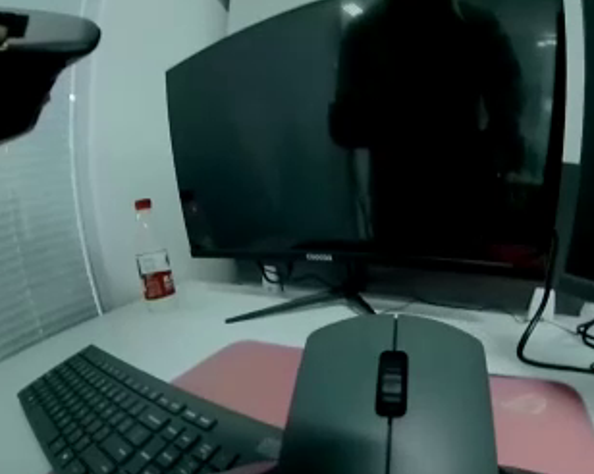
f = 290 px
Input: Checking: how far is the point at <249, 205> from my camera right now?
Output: 497 mm
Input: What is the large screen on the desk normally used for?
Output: It is normally used to display images and text from a computer.
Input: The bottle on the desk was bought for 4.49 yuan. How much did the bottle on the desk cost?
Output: The bottle cost 4.49 yuan.
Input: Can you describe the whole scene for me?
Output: A white desk holds a computer monitor with a dark screen, a black keyboard and a pink mat, with a dark grey mouse close to the camera. A clear plastic bottle with a red cap stands at the back left, near a window with blinds. A dark silhouette is reflected in the screen.
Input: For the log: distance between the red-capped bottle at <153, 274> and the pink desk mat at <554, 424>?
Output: 647 mm
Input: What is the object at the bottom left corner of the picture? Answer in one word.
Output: Keyboard
